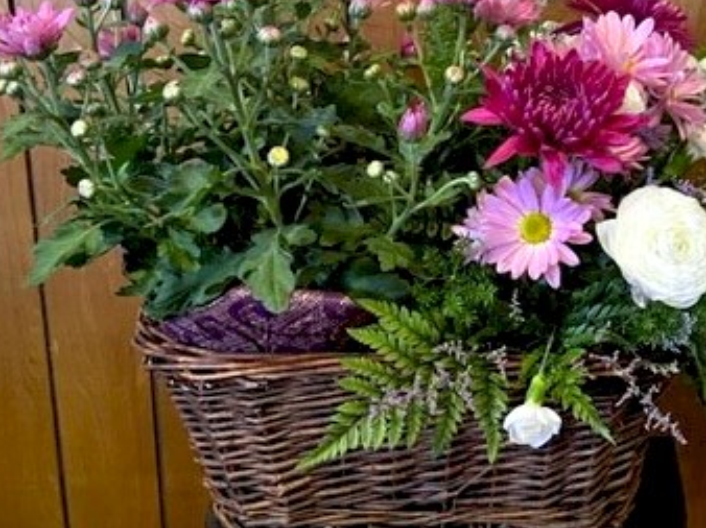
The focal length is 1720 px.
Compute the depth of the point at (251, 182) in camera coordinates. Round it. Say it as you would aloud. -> Ninety-six centimetres
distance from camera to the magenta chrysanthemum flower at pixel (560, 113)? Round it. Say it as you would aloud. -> Ninety centimetres
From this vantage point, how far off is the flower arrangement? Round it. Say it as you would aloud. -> Ninety-nine centimetres
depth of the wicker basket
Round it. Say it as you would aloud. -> One hundred centimetres
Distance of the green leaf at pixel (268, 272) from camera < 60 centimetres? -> Nope
